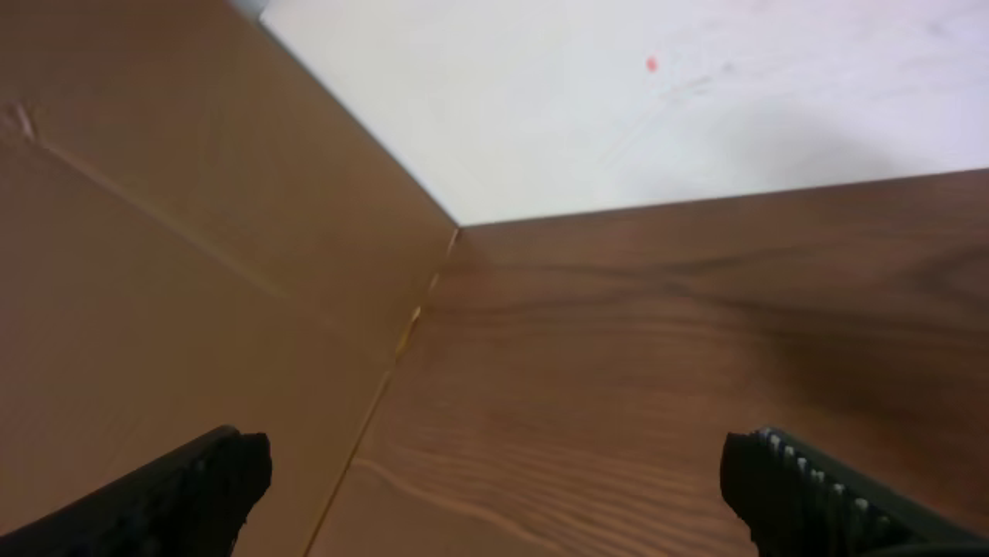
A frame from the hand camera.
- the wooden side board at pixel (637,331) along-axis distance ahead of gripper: 32.8 cm
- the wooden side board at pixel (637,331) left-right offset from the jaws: 13.0 cm to the right
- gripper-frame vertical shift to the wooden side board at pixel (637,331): 17.8 cm down
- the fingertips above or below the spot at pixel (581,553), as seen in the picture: above
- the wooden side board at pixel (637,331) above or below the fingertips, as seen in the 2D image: above
